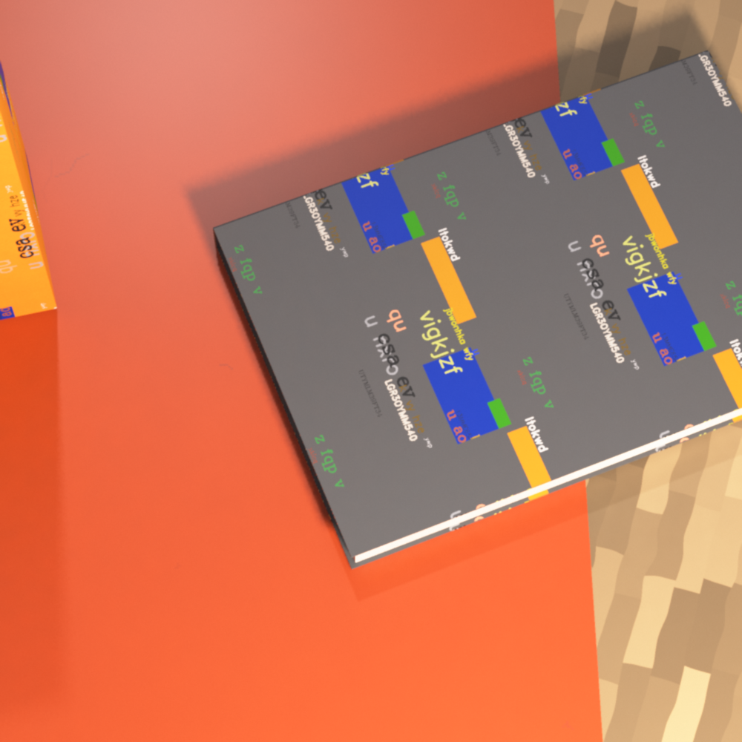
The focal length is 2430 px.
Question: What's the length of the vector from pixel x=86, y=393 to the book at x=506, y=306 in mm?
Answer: 149 mm

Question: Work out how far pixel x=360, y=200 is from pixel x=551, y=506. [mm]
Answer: 128 mm

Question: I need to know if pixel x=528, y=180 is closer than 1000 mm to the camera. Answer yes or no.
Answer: yes

